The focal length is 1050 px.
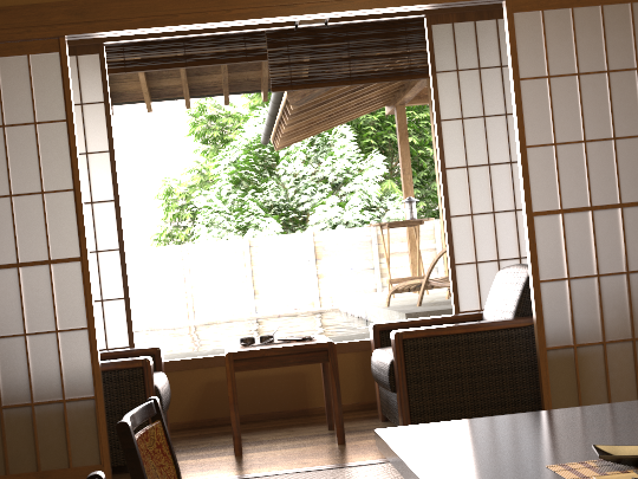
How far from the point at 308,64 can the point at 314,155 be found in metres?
11.8

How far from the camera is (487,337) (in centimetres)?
489

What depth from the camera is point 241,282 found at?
12206mm

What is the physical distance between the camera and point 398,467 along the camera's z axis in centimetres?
274

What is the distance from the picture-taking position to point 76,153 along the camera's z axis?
14.5 feet

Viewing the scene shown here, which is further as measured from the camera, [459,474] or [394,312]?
[394,312]

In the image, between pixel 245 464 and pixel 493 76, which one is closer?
pixel 245 464

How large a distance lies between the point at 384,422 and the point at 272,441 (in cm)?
65

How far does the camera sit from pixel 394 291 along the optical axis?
8.32 meters

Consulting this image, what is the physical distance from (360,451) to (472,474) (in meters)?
2.43

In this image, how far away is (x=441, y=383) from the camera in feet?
16.0

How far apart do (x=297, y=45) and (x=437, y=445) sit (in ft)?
12.7

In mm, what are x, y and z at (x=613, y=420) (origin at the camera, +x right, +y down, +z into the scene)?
(827, 508, 2940)

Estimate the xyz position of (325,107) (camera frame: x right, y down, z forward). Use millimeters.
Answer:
(56, -1165, 9310)

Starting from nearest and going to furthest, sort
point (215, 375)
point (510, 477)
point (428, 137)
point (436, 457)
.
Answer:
point (510, 477)
point (436, 457)
point (215, 375)
point (428, 137)

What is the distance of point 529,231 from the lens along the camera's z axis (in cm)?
459

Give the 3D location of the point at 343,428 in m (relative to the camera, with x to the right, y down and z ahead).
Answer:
(0.12, 0.91, 5.03)

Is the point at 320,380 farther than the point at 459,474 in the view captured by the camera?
Yes

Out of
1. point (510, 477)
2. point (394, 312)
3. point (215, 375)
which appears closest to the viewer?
point (510, 477)

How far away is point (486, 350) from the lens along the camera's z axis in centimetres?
489

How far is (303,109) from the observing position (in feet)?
28.6

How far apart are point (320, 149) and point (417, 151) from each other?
1853mm

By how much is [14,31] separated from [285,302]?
8.05 m
